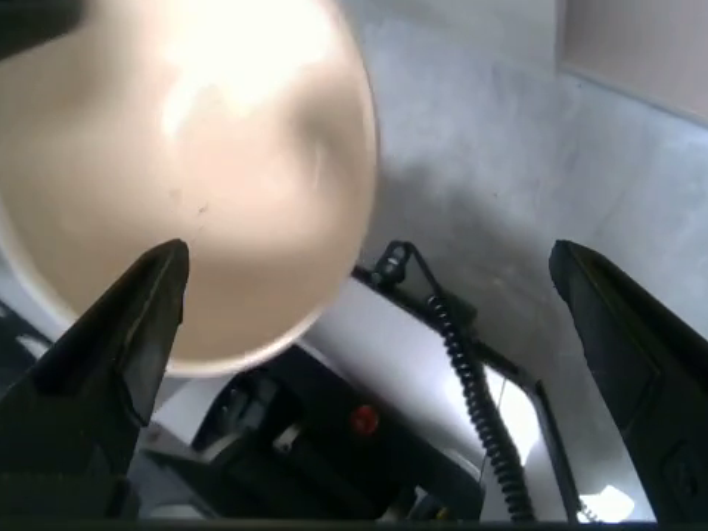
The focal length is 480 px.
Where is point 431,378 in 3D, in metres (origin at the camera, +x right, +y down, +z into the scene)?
(0.072, 0.105, 0.454)

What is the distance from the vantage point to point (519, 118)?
63.4cm

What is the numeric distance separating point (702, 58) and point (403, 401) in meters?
0.426

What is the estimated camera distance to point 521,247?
2.113 ft

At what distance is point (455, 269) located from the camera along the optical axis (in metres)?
0.679

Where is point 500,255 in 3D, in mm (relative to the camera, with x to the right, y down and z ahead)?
(197, -13, 655)

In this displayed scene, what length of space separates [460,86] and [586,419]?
468mm

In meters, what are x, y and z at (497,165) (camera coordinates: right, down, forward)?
(0.191, -0.133, 0.648)

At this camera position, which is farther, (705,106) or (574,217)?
(574,217)

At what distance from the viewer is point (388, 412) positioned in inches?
18.93

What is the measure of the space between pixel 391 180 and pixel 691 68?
363 mm

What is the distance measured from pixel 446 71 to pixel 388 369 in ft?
1.390

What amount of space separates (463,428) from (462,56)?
0.480m

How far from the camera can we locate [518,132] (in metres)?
0.635

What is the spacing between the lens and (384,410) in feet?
1.582

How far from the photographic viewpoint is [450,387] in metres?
0.445

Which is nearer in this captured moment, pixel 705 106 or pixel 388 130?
pixel 705 106

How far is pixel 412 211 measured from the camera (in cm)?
69.8

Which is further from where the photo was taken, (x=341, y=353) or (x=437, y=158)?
(x=437, y=158)

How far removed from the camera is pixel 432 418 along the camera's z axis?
45.9cm

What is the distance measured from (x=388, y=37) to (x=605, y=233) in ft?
1.306
